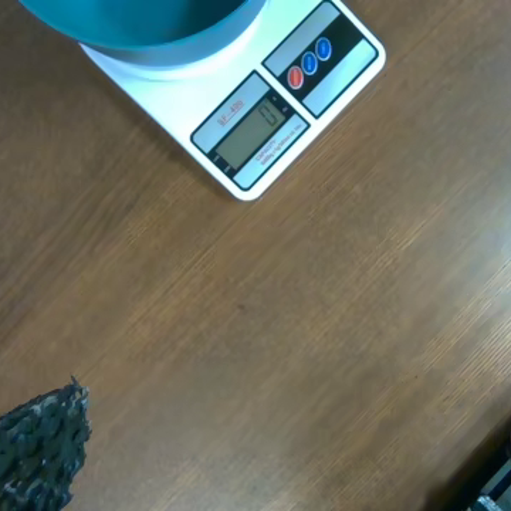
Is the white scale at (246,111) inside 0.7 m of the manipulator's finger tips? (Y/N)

Y

